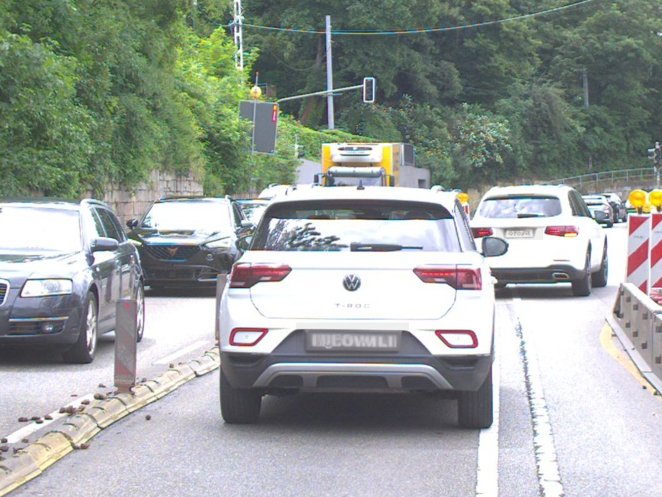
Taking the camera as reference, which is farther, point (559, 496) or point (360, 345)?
point (360, 345)

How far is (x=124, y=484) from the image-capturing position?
11.3 m

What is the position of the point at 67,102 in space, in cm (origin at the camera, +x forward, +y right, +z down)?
(3618, -446, -245)

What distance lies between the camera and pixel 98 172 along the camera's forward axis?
42.0 metres

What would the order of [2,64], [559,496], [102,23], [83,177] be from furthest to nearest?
[102,23] → [83,177] → [2,64] → [559,496]

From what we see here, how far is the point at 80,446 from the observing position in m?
12.3

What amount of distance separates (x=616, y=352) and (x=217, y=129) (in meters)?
36.8

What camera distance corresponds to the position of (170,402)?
15.3 m

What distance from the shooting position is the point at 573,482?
38.0 ft

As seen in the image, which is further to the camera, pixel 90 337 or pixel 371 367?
pixel 90 337

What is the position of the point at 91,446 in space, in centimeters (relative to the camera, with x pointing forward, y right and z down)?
(1270, -142, 116)

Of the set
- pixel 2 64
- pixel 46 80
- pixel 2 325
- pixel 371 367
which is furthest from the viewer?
pixel 46 80

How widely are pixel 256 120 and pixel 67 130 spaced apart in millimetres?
30747

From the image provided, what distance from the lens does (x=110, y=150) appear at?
42.6m

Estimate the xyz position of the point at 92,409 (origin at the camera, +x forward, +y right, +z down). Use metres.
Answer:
(14.91, -1.66, 1.11)

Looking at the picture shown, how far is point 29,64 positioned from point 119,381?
15113mm

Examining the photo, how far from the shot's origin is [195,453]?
1266cm

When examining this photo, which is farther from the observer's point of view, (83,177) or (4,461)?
(83,177)

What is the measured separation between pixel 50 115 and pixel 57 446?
914 inches

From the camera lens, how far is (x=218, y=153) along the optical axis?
183 feet

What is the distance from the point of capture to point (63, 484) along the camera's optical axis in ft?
36.7

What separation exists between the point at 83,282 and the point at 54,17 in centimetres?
1707

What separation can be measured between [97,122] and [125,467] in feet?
90.4
